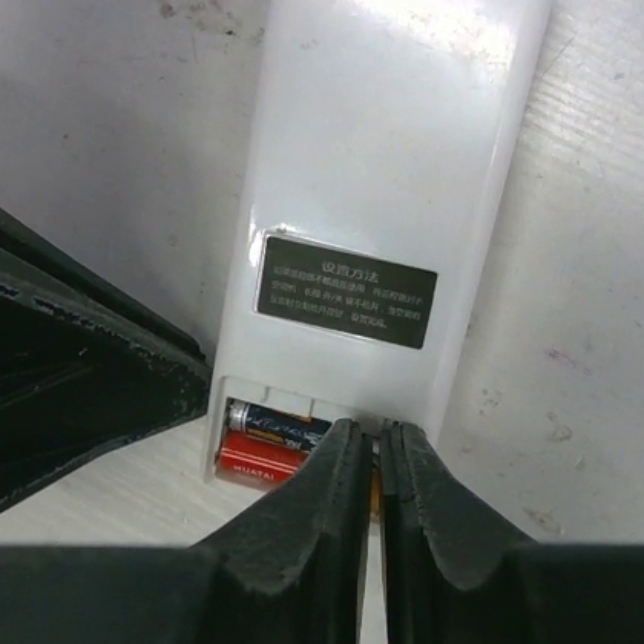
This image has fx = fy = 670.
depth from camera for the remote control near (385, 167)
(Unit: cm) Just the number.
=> 13.4
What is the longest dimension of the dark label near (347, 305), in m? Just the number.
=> 0.037
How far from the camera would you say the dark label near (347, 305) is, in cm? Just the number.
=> 14.2
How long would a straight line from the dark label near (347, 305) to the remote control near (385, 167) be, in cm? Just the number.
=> 3.0
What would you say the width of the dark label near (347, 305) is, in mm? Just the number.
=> 17
